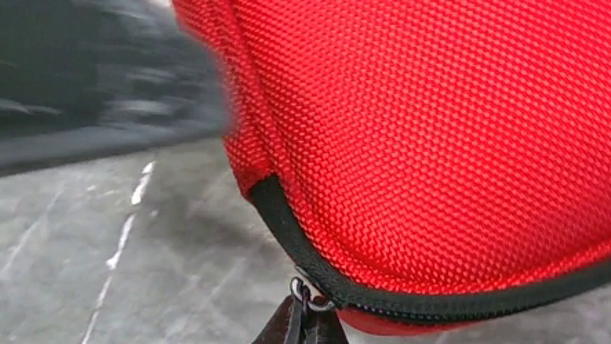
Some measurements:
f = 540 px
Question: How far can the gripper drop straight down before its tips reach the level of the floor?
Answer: I'd estimate 55 mm.

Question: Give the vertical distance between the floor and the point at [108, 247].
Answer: It's 0 mm up.

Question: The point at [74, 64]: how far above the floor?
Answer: Its height is 139 mm.

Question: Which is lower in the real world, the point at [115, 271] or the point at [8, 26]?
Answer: The point at [115, 271] is lower.

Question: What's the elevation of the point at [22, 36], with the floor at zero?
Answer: It's 143 mm up.

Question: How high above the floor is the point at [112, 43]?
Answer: Its height is 138 mm.

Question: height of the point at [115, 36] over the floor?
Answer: It's 137 mm up.

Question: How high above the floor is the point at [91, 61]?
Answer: Its height is 139 mm.

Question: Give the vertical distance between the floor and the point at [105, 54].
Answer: Its height is 138 mm.

